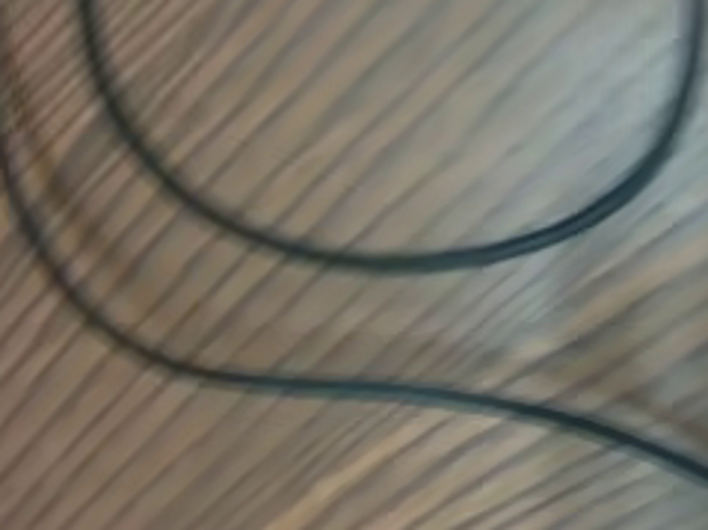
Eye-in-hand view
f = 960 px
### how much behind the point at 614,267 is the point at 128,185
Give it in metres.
Roughly 0.054m

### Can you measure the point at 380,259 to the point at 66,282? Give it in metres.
Roughly 0.097m

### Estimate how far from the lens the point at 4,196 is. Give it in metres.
Roughly 0.306m

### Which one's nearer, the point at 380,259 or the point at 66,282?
The point at 380,259

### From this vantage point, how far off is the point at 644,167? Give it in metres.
Roughly 0.229m

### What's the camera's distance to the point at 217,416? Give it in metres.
Roughly 0.285m

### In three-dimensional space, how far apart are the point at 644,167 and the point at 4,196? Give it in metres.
Roughly 0.186m

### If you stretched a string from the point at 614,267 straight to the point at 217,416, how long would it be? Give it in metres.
Roughly 0.121m

